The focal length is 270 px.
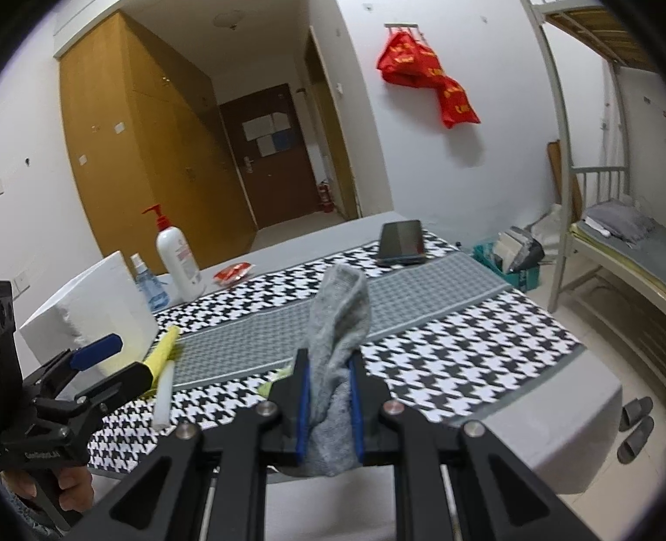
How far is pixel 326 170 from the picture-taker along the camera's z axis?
3.475 meters

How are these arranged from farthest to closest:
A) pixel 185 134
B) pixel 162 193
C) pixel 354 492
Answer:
1. pixel 185 134
2. pixel 162 193
3. pixel 354 492

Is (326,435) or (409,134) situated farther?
(409,134)

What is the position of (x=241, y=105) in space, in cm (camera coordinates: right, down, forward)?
(-129.0, -240.8, 314.7)

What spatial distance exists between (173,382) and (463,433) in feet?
1.078

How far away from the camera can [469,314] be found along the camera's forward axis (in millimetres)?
256

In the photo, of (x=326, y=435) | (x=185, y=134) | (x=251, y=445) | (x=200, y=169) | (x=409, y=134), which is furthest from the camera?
(x=200, y=169)

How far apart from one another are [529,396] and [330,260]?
14.44 inches

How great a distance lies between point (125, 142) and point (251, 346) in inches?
62.49

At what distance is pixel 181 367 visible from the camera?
0.951ft

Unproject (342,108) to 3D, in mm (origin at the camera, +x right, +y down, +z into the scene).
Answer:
(73, -1176, 1672)

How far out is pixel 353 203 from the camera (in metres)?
2.894

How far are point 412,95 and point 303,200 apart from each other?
289.0 centimetres

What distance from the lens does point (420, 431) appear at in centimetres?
6.4

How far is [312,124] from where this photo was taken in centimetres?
341.7

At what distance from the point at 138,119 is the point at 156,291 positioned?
4.571 feet

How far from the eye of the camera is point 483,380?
18.2 centimetres

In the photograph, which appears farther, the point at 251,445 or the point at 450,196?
the point at 450,196

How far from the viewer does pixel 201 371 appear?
0.916 feet

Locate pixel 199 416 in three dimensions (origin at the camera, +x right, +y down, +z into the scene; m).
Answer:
(-0.134, 0.145, 0.214)

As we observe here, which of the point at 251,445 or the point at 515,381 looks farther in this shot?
the point at 515,381

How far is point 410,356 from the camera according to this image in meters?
0.231

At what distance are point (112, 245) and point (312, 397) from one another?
1.870 m
